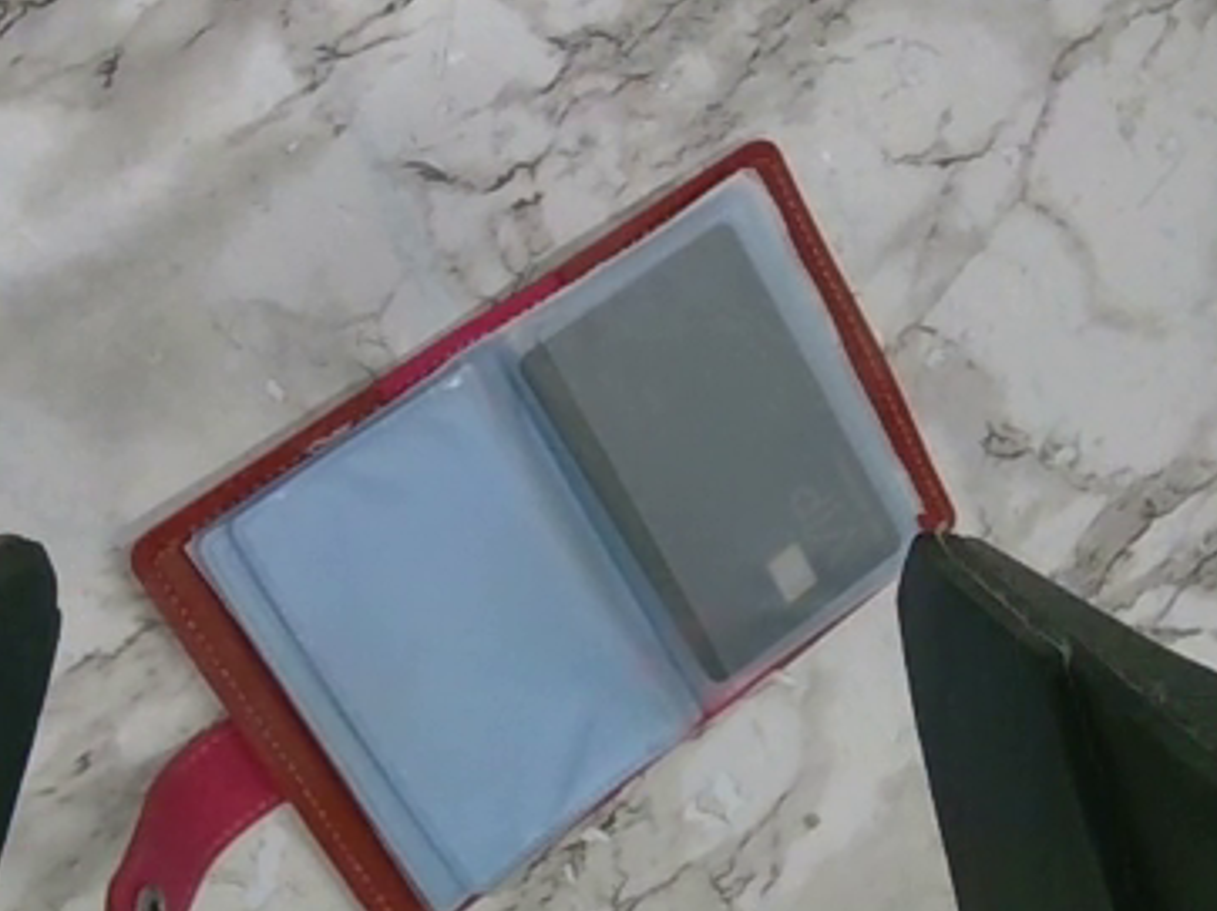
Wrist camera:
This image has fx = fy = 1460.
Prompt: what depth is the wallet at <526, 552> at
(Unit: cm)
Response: 29.4

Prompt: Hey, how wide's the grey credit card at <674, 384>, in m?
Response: 0.053

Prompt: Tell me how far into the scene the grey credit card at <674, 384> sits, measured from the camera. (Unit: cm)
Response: 30.1

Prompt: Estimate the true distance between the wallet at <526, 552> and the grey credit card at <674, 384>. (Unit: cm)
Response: 4.6

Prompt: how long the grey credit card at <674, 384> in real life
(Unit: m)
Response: 0.084

